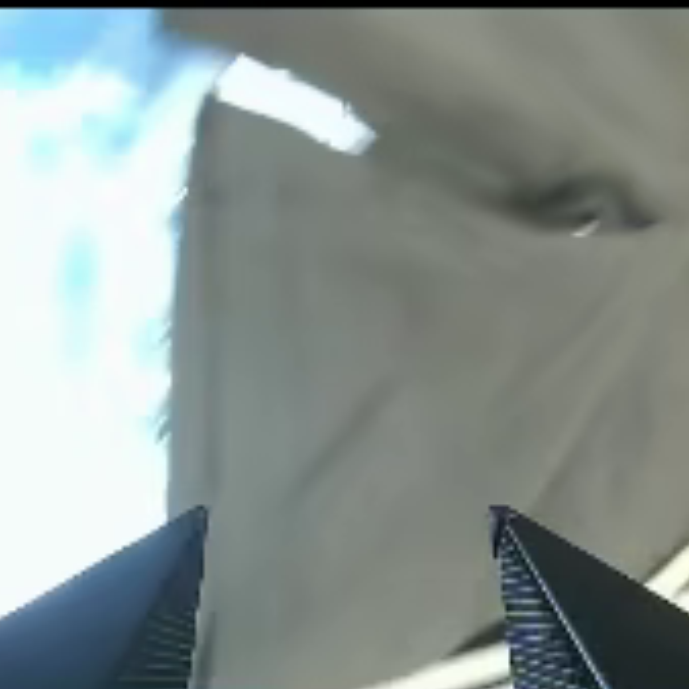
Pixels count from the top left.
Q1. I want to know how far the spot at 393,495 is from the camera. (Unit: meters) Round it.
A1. It's roughly 0.37 m from the lens.

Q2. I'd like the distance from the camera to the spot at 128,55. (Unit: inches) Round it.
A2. It's roughly 13 in from the lens.

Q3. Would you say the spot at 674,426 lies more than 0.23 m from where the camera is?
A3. yes

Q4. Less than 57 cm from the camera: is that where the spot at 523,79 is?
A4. yes

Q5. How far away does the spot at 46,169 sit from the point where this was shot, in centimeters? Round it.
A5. Maybe 32 cm.

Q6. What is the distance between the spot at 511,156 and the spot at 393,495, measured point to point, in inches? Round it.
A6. My estimate is 6 in.

